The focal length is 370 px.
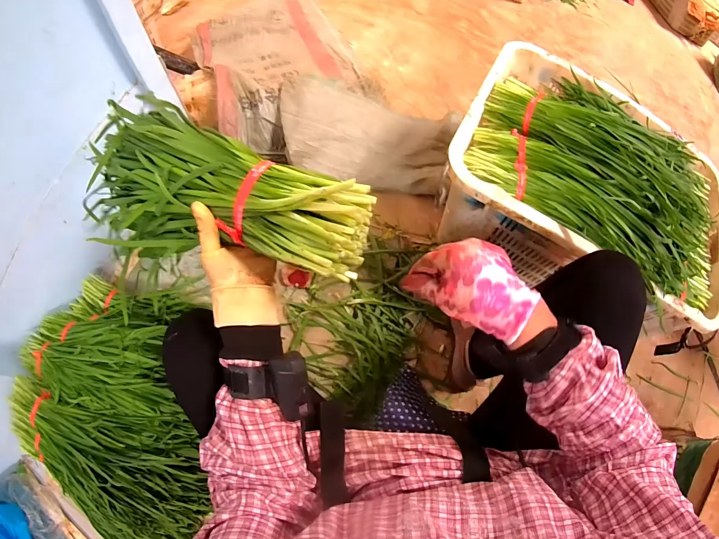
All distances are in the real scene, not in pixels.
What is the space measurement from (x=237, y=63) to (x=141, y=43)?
548 millimetres

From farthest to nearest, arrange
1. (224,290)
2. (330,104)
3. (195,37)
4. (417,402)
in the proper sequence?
(195,37)
(330,104)
(417,402)
(224,290)

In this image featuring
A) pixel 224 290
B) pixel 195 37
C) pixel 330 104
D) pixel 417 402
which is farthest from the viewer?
pixel 195 37

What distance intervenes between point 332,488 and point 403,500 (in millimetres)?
98

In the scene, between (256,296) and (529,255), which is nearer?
(256,296)

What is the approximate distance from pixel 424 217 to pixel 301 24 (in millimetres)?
918

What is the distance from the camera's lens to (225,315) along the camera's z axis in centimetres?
35.8

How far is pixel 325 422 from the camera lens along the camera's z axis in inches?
16.12

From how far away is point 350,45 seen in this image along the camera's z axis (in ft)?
3.51

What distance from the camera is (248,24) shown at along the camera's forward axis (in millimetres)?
1088

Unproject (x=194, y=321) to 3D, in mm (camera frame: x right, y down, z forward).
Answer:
(-196, 65, 403)

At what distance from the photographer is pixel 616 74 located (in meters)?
1.15

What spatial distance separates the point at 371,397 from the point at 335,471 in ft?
1.34

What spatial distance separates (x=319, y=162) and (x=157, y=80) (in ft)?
1.54

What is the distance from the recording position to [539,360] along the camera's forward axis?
0.29m

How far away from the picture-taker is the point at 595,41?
124.7cm

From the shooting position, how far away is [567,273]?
1.421 feet

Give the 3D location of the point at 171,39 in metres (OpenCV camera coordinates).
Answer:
(-0.813, -0.953, 1.172)

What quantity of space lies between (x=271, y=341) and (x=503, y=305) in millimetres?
242

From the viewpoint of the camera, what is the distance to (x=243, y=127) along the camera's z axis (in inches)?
35.81

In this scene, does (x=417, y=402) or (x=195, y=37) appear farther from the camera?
(x=195, y=37)

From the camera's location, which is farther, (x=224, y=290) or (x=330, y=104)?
(x=330, y=104)

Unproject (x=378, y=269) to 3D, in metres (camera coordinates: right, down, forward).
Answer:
(0.042, 0.001, 0.828)
